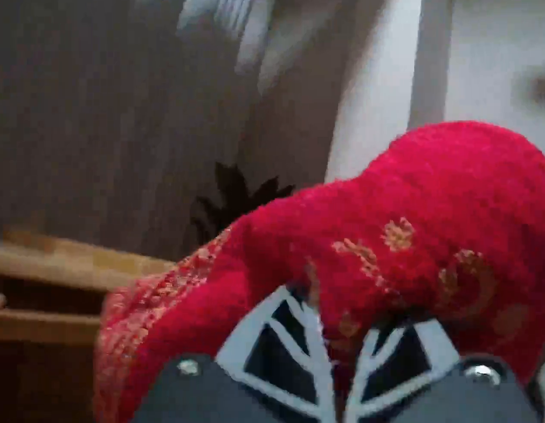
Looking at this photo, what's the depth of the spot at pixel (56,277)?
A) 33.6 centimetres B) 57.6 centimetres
A

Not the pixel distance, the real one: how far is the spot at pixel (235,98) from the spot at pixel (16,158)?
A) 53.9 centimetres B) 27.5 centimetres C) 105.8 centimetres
C

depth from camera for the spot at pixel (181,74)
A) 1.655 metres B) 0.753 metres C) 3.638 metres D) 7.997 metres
A

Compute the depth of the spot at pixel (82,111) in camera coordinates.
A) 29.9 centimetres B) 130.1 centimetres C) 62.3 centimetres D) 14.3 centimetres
B

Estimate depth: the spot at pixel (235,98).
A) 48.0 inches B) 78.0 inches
B

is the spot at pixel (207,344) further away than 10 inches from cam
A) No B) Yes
A

